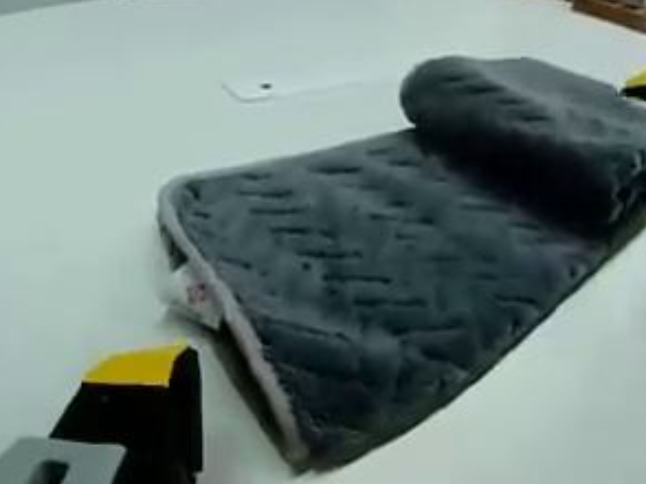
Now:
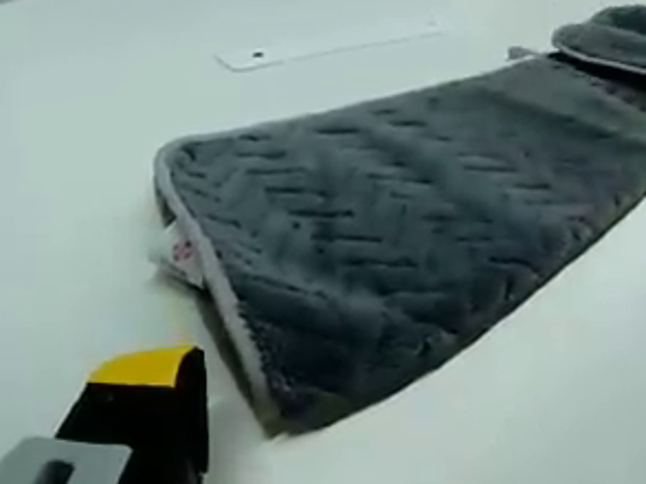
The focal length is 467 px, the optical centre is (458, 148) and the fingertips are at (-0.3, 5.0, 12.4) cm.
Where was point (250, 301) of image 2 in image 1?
[275, 345]
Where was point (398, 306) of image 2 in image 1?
[414, 346]
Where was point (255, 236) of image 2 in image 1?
[266, 277]
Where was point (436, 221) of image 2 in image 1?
[441, 261]
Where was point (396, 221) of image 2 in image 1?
[403, 261]
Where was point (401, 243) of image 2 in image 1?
[409, 283]
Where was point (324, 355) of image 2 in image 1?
[348, 396]
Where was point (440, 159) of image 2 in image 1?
[439, 199]
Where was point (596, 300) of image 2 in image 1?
[594, 336]
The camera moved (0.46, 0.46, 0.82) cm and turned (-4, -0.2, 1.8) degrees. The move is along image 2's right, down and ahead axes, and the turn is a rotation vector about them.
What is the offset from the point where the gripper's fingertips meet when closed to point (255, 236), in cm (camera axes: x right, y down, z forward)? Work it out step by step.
Match in image 1: (266, 277)
Lens distortion: noticeable, but triangulation still works here
With the camera's turn undone = (266, 277) rotated by (4, 0.2, -1.8) degrees = (275, 248)
Disparity in x = 275 - 255 = 20 px
Pixels from centre = 275 - 458 = -183 px
Depth = (focal length * move right - pixels from centre * move ahead) / disparity = (467 * 0.46 - (-183) * 0.82) / 20 = (214.82 - (-150.06)) / 20 = 364.88 / 20 = 18.2 cm
Right of the camera ~ -8.6 cm
Down from the camera ~ 3.7 cm
Offset = (right, down, depth) - fingertips = (-8.6, 3.7, 18.2) - (-0.3, 5.0, 12.4) = (-8.3, -1.3, 5.8) cm
Between the fingers? no
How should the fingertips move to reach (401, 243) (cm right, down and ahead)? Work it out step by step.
Match in image 1: (409, 283)
Lens distortion: small
With the camera's turn undone = (409, 283) rotated by (4, 0.2, -1.8) degrees = (415, 250)
Disparity in x = 415 - 401 = 14 px
Pixels from centre = 415 - 458 = -43 px
Depth = (focal length * move right - pixels from centre * move ahead) / disparity = (467 * 0.46 - (-43) * 0.82) / 14 = (214.82 - (-35.26)) / 14 = 250.08 / 14 = 17.9 cm
Right of the camera = (x - centre x) * depth / focal length = (401 - 458) * 17.9 / 467 = -2.2 cm
Down from the camera = (y - centre y) * depth / focal length = (243 - 148) * 17.9 / 467 = 3.6 cm
Offset = (right, down, depth) - fingertips = (-2.2, 3.6, 17.9) - (-0.3, 5.0, 12.4) = (-1.9, -1.4, 5.5) cm
Between the fingers? no
